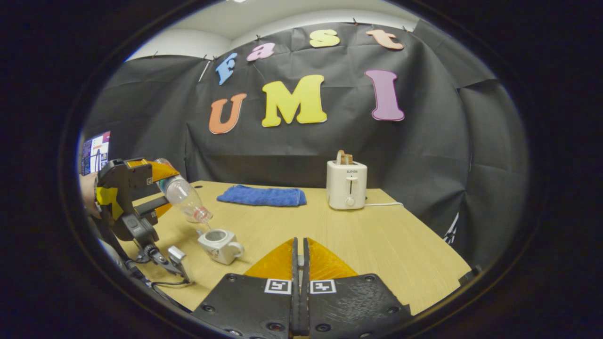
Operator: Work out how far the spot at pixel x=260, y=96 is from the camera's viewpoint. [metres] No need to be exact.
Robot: Maybe 0.79 m.
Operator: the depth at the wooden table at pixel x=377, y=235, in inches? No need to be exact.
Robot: Close to 13 in.
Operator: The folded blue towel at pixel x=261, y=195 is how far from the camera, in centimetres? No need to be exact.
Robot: Around 61 cm.
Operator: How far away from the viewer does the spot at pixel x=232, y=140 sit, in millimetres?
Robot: Maybe 902 mm.
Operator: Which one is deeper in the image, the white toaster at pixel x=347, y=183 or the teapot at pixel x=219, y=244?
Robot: Probably the white toaster.
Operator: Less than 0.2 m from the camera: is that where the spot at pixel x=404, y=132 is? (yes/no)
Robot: no
